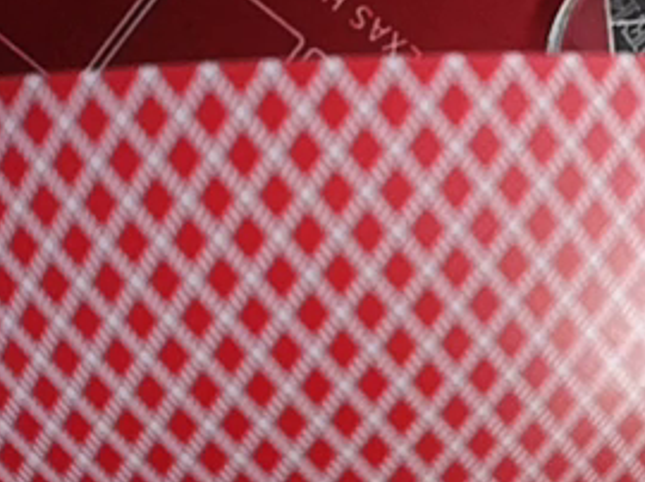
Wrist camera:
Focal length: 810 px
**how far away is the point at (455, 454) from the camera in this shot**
Its depth is about 0.056 meters.

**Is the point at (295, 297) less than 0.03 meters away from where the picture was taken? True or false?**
False

